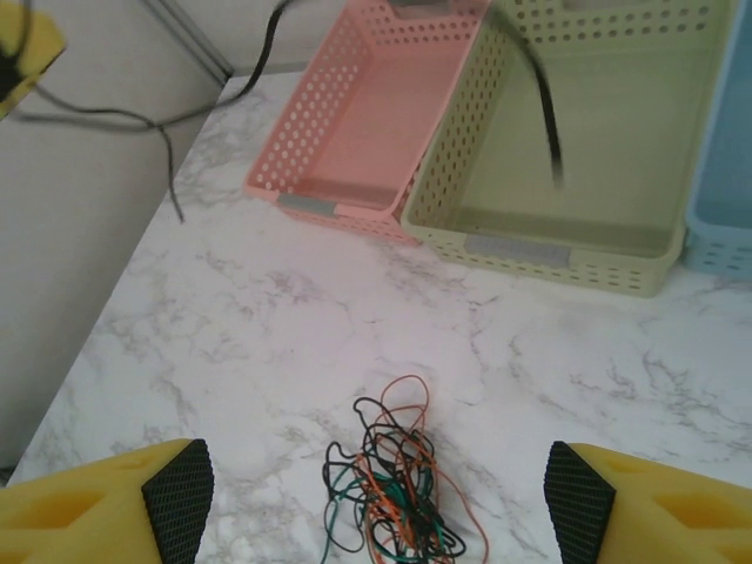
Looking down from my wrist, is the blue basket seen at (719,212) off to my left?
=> No.
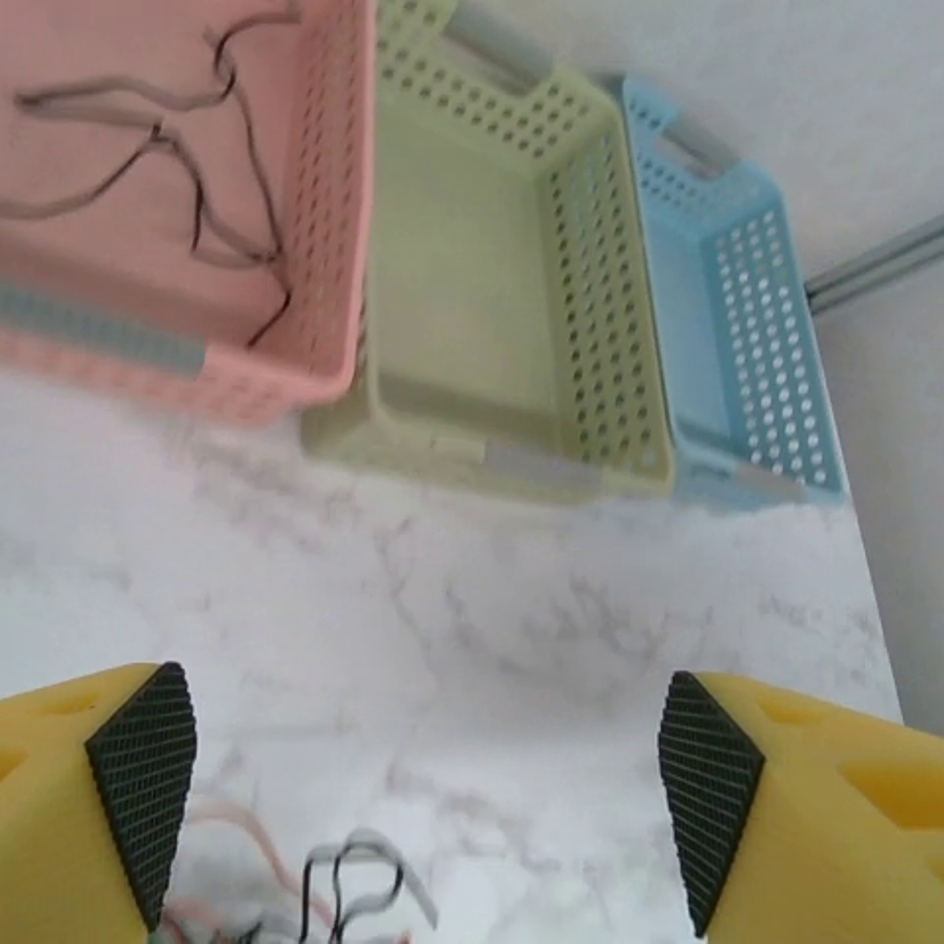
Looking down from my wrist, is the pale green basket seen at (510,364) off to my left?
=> No.
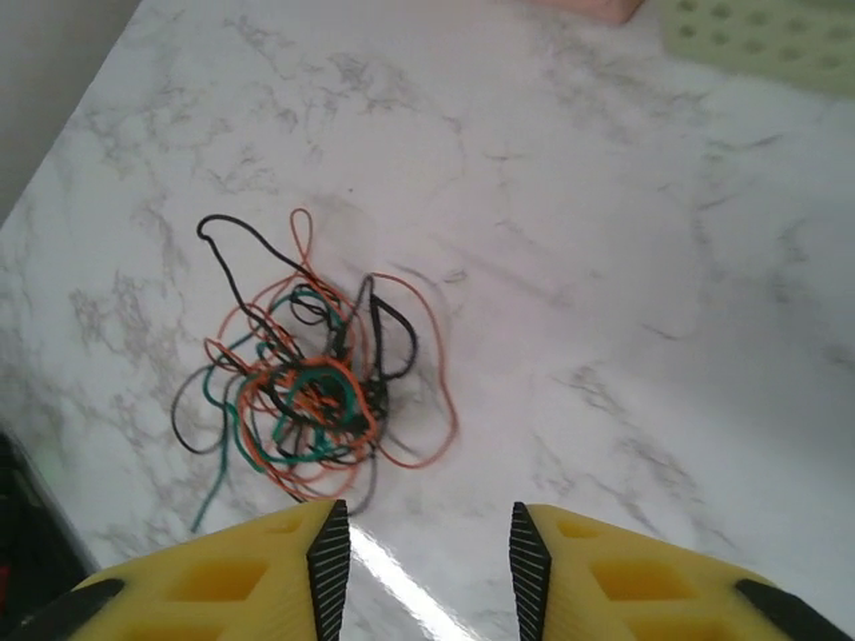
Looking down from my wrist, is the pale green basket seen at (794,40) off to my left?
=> No.
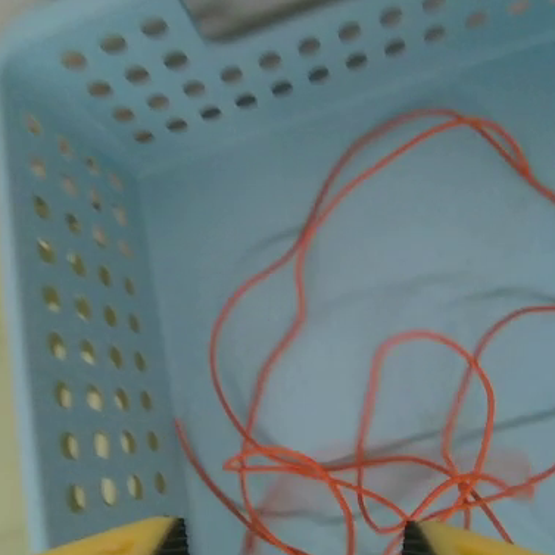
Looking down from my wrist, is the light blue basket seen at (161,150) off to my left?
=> Yes.
